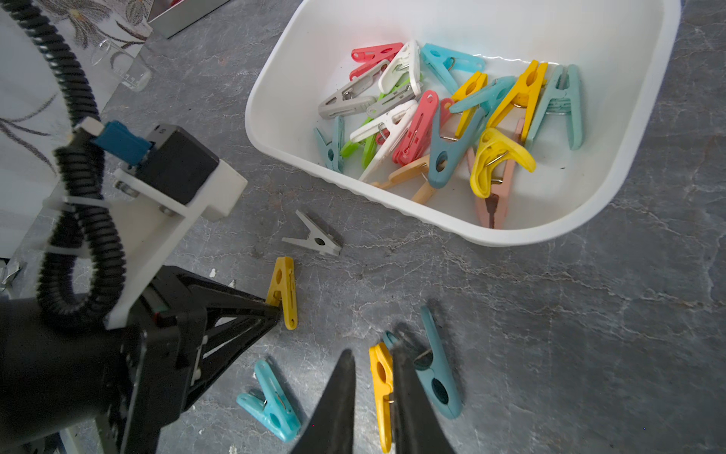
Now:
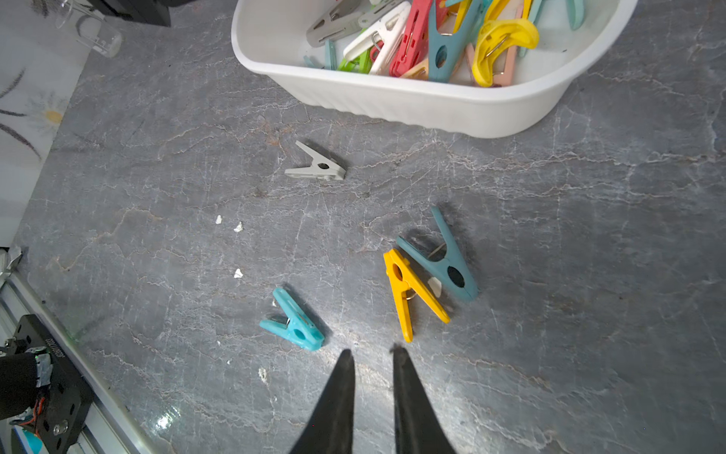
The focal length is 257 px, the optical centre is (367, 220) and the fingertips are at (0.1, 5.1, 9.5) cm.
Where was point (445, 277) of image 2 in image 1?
[428, 388]
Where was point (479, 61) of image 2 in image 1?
[478, 172]
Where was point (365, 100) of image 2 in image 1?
[366, 195]
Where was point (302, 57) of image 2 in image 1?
[311, 130]
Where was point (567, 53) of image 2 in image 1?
[565, 172]
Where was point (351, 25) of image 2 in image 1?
[361, 107]
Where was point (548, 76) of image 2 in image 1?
[543, 227]
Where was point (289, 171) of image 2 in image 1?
[286, 240]
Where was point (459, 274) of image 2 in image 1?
[443, 389]
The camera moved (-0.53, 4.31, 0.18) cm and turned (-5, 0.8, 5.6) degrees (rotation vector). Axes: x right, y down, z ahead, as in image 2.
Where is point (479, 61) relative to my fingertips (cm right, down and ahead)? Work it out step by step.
Same point in image 1: (478, 172)
Lens distortion: small, but non-square pixels can throw off triangulation
Depth ≈ 15.8 cm
Right of the camera ≈ 6.9 cm
Down from the camera ≈ -9.1 cm
Offset = (right, down, depth) - fingertips = (6.9, -9.1, 15.8) - (0.1, 5.1, 9.5) = (6.8, -14.2, 6.3) cm
Between the fingers? no
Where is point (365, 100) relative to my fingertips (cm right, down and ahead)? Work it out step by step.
Same point in image 1: (366, 195)
Lens distortion: small, but non-square pixels can throw off triangulation
Depth ≈ 17.1 cm
Right of the camera ≈ -0.2 cm
Down from the camera ≈ -7.4 cm
Offset = (right, down, depth) - fingertips = (-0.2, -7.4, 17.1) - (0.1, 5.1, 9.5) = (-0.3, -12.5, 7.6) cm
Between the fingers? no
